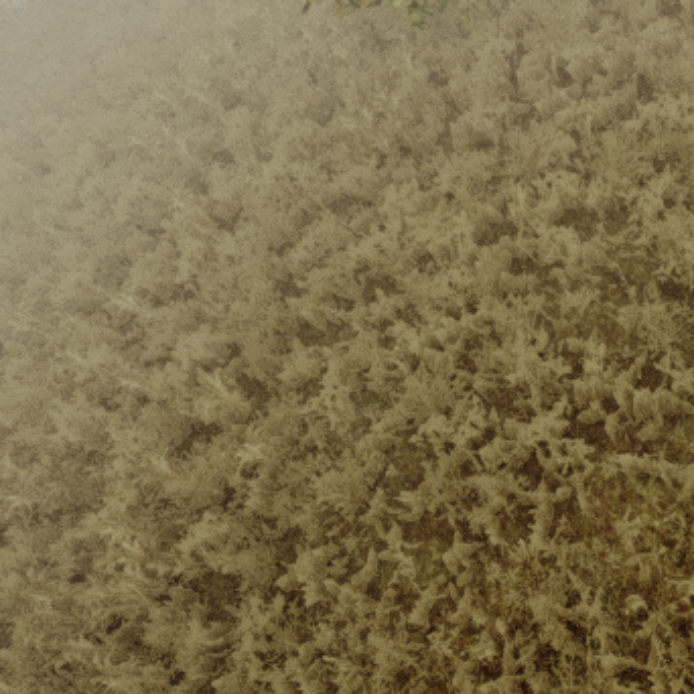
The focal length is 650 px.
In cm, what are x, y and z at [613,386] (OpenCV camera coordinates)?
(211, 30, 499)

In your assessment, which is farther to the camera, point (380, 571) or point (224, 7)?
point (224, 7)

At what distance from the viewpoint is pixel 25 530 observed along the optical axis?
25.0 feet

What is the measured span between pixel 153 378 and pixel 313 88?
448cm

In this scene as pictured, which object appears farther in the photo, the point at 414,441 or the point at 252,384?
the point at 252,384

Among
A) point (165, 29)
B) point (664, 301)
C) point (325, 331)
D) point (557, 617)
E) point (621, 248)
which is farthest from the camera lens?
point (165, 29)

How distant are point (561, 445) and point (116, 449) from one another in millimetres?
4237

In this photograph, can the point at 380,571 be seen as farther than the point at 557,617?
Yes

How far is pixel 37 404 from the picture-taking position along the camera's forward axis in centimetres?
838

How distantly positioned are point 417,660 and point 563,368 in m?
2.42

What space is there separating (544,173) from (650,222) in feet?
5.06

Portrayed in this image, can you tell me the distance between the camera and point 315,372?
22.6ft

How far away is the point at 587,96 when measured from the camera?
665 centimetres

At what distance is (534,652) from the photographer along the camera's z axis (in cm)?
491

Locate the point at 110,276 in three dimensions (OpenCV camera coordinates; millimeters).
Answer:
(-2995, -994, 8983)

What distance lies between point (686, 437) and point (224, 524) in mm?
3909

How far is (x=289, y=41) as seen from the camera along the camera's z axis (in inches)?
366

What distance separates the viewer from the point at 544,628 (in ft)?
15.0

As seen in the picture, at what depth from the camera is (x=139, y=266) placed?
8.67 meters

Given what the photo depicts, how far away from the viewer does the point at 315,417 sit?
6726mm

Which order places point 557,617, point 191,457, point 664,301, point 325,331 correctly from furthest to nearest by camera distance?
1. point 325,331
2. point 191,457
3. point 664,301
4. point 557,617

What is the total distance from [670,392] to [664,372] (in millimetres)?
413

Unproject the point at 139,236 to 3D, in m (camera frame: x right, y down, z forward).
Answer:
(-2.71, -1.55, 9.08)
